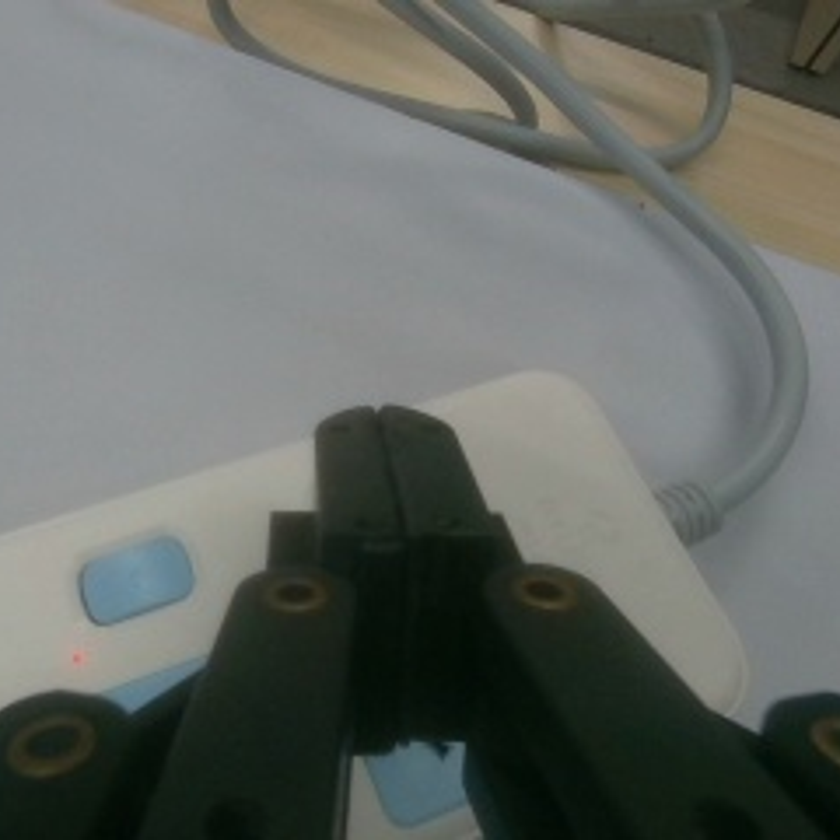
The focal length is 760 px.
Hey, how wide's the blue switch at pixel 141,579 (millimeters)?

11mm

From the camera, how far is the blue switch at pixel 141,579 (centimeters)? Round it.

13cm

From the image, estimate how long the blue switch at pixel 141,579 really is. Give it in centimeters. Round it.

2cm

